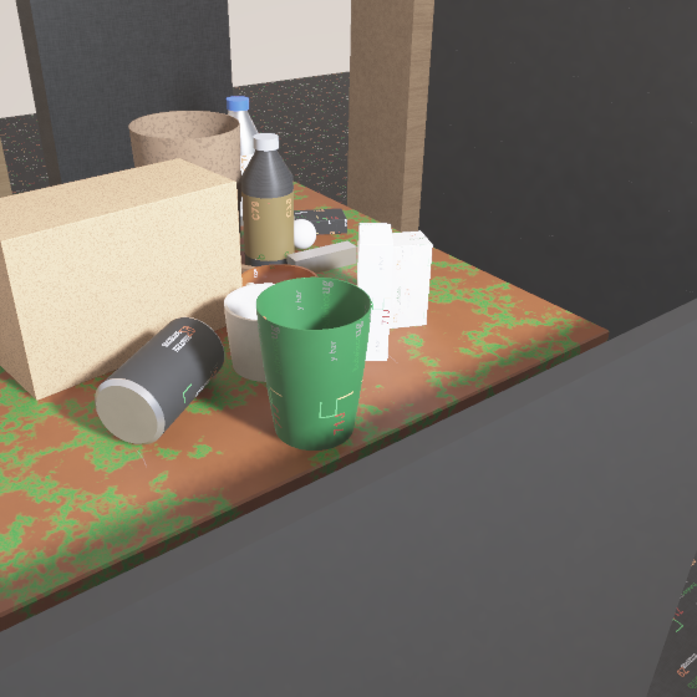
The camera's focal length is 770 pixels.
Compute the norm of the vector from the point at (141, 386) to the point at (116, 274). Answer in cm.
14.6 cm

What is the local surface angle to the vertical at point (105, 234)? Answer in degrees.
0 degrees

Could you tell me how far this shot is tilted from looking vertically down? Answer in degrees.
59 degrees

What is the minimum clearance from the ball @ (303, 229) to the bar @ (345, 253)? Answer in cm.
3.6 cm

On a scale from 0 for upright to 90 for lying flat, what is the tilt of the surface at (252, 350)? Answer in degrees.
4 degrees

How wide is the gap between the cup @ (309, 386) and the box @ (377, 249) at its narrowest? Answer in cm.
7.2 cm

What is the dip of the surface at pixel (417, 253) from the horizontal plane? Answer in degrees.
90 degrees

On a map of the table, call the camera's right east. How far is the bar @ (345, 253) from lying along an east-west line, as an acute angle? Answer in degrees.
33 degrees

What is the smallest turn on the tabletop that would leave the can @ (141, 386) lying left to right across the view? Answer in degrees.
72 degrees

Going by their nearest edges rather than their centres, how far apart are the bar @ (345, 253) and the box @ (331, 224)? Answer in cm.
8.0 cm

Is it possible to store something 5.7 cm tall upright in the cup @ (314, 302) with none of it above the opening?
Yes

